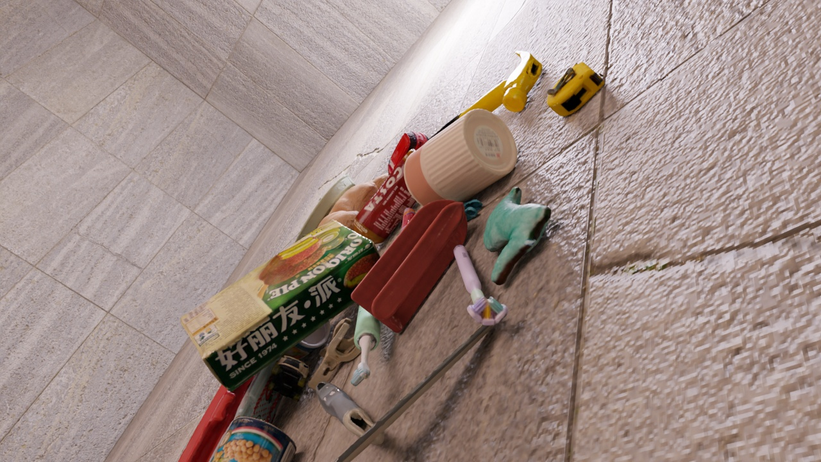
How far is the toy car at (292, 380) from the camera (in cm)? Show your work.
Edges: (295, 358), (282, 395)
Actual size across the view ≈ 4.8 cm
Apparent size = √((295 - 282)² + (395 - 358)²) = 39 px
Focal length ≈ 590 px
Depth = focal length · actual size / apparent size = 590 · 4.8 / 39 = 72.6 cm
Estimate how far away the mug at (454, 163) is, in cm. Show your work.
Edges: (411, 196), (509, 129)
Actual size across the view ≈ 13.5 cm
Apparent size = √((509 - 411)² + (196 - 129)²) = 119 px
Depth = focal length · actual size / apparent size = 590 · 13.5 / 119 = 66.9 cm
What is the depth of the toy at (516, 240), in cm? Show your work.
Edges: (547, 206), (491, 280)
Actual size across the view ≈ 7.8 cm
Apparent size = √((547 - 491)² + (280 - 206)²) = 93 px
Depth = focal length · actual size / apparent size = 590 · 7.8 / 93 = 49.5 cm
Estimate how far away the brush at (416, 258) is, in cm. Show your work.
Edges: (463, 202), (374, 317)
Actual size across the view ≈ 14.8 cm
Apparent size = √((463 - 374)² + (317 - 202)²) = 145 px
Depth = focal length · actual size / apparent size = 590 · 14.8 / 145 = 60.2 cm
